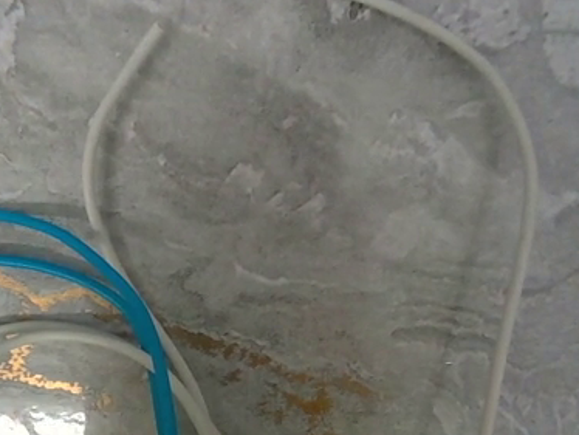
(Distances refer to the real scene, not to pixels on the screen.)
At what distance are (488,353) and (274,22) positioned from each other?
0.209 ft

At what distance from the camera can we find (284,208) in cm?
9.7

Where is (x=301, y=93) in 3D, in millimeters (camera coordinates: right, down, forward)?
(2, -19, 95)

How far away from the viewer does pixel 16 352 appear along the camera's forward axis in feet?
0.32

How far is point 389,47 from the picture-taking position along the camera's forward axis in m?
0.10

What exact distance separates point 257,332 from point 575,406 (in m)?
0.06

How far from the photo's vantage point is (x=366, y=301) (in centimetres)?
10.0

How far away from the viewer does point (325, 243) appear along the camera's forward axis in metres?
0.10

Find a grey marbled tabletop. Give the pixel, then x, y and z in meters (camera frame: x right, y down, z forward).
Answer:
(376,236), at (0.014, 0.003, 0.099)

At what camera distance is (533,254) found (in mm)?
101

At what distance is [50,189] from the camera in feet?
0.31

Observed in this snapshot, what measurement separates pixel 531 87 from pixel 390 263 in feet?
0.11

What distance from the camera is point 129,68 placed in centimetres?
9.3

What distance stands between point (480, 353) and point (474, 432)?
14 mm

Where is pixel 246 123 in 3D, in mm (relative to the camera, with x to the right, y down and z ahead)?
(-7, -15, 95)
